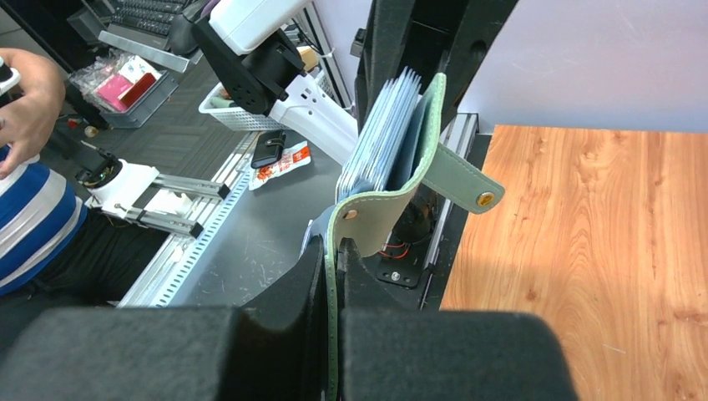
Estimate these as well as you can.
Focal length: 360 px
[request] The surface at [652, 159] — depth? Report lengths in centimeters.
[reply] 56.5 cm
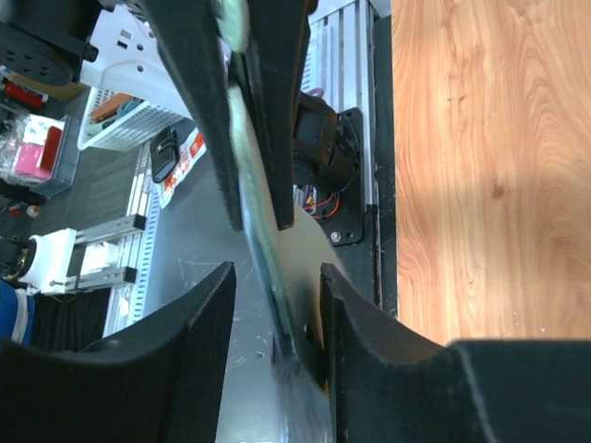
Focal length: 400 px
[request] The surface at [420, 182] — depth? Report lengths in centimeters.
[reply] 47.6 cm
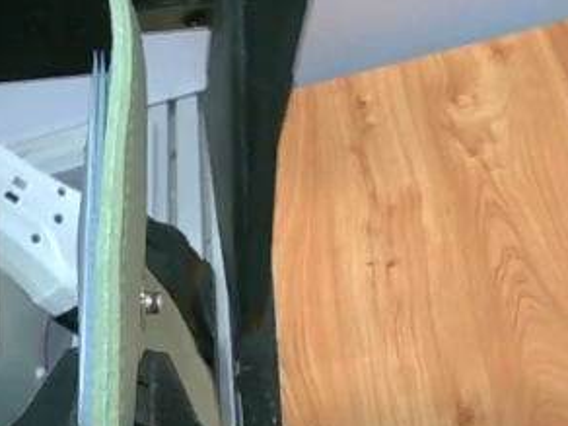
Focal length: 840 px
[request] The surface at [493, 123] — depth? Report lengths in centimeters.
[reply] 68.9 cm
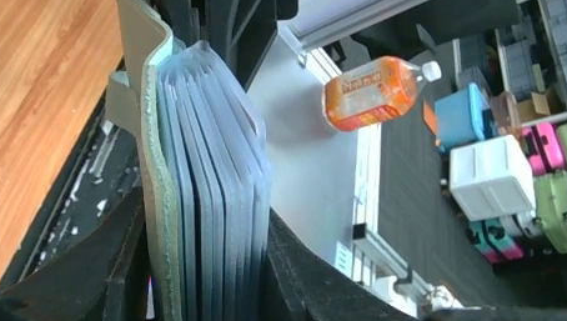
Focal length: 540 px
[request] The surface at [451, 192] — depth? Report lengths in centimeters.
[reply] 407.2 cm
